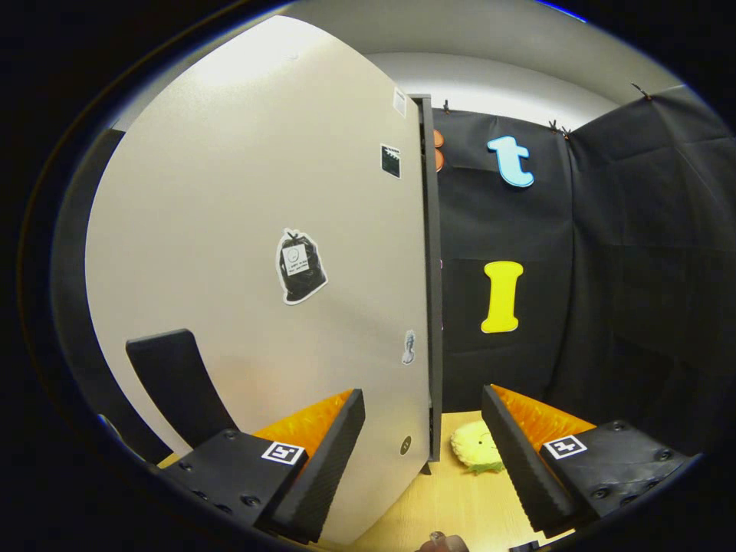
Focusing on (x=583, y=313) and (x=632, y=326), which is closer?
(x=632, y=326)

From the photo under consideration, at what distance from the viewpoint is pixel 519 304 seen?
0.790 meters

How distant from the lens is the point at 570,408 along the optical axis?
62.5 centimetres

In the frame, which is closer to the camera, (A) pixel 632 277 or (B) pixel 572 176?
(A) pixel 632 277

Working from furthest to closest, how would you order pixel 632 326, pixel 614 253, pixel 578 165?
pixel 578 165 → pixel 614 253 → pixel 632 326

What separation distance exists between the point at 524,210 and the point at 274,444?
984 mm

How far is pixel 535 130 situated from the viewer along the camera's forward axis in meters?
0.734

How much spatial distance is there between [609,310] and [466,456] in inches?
28.28

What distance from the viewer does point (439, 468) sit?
439 millimetres

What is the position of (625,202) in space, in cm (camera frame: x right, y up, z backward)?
(82.5, 31.2, -45.9)

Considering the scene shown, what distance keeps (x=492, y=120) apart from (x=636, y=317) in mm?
1028

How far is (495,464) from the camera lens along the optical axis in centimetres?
36.8

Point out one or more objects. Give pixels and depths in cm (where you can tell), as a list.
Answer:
- yellow fluffy shoe (474,448): 41.9 cm
- light wooden floor (455,498)

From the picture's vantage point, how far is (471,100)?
77.4 centimetres

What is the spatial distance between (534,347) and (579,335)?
19.4 centimetres

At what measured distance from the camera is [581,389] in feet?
1.980

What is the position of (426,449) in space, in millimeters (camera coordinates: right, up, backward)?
(93, -395, -375)

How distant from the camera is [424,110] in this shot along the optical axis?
1.089ft
